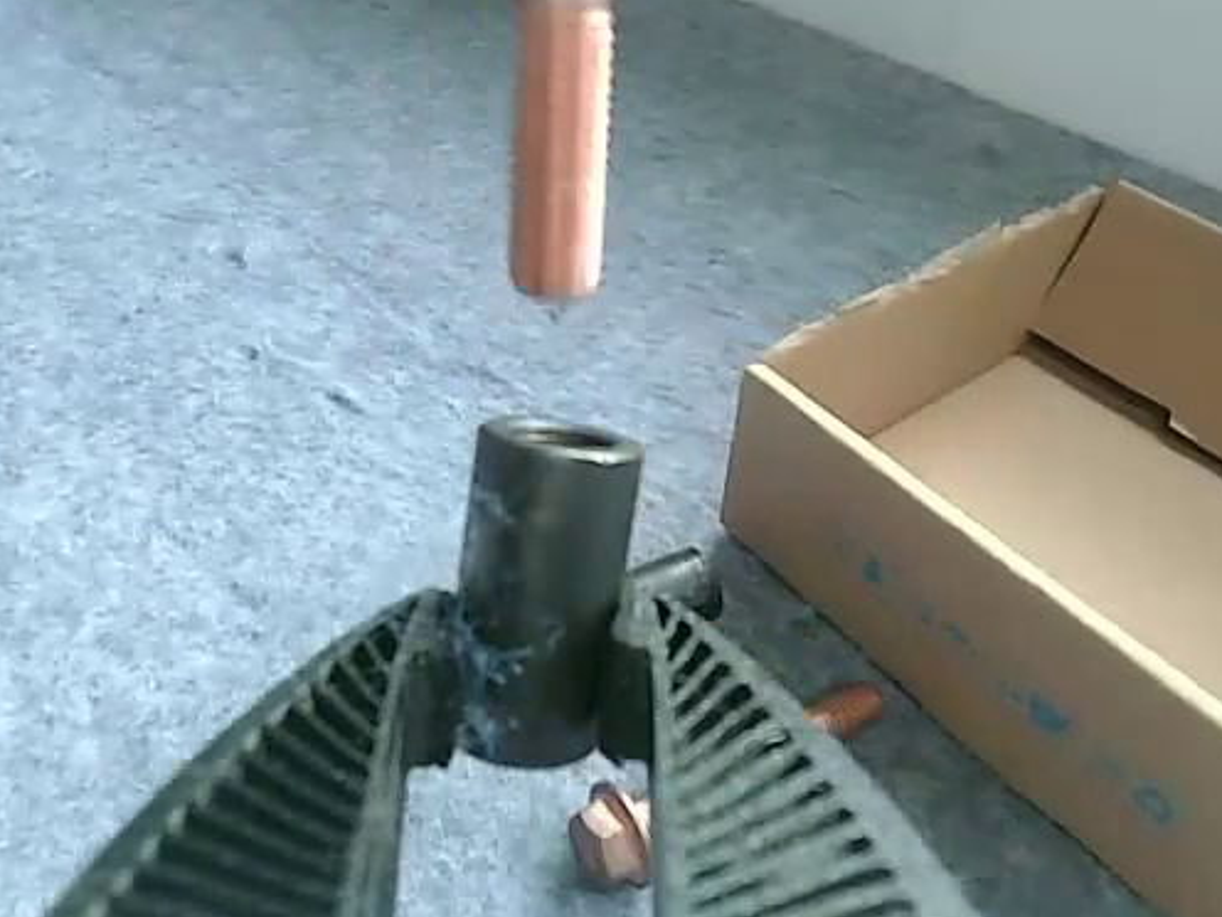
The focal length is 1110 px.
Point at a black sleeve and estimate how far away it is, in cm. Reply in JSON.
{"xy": [538, 585], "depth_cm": 10.9}
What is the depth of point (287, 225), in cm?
39.0
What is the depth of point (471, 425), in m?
0.314
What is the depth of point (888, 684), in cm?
25.1
